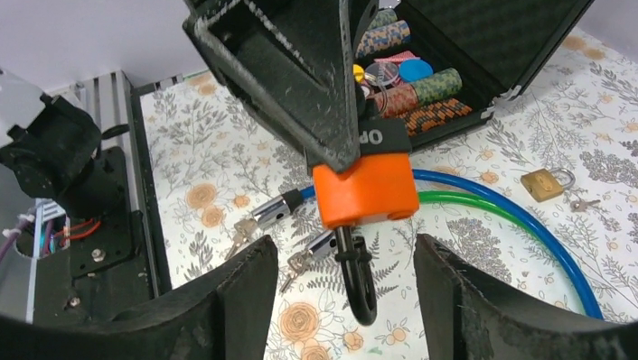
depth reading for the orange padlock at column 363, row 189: 15.7 cm.
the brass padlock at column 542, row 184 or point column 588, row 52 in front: The brass padlock at column 542, row 184.
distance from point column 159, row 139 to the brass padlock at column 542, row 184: 51.8 cm.
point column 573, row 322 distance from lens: 6.1 cm.
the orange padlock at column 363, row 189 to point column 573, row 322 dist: 10.1 cm.
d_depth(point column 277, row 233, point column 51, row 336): 41.3 cm.
